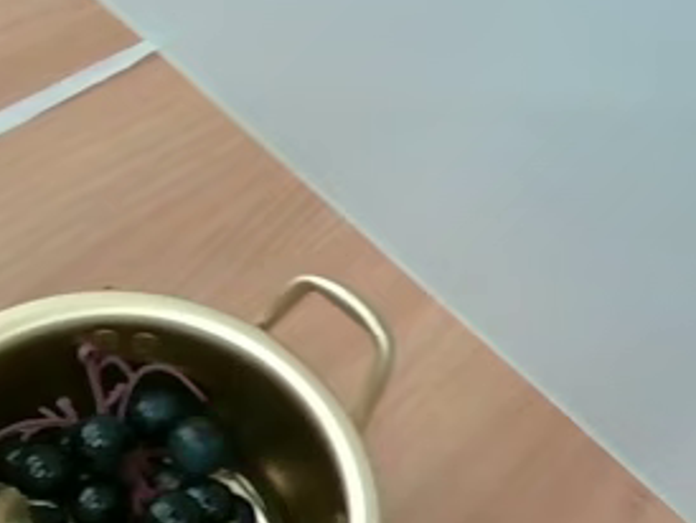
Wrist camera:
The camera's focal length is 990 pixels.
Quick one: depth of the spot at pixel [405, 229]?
47.3 cm.
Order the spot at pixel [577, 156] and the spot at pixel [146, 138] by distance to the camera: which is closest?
The spot at pixel [577, 156].
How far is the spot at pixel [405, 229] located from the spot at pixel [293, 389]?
14.5 cm.
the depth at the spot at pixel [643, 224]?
36.7 cm.
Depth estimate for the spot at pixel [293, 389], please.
34.9 cm.
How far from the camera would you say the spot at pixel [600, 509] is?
42.7 cm.
